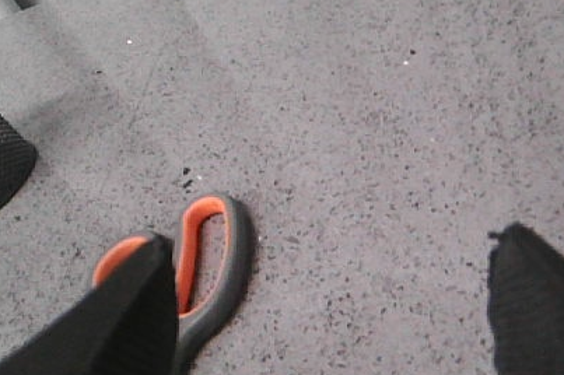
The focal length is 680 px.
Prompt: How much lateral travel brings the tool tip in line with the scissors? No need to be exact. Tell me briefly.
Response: Should be 5 centimeters left.

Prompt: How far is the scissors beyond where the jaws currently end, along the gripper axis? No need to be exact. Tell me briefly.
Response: Approx. 12 centimeters.

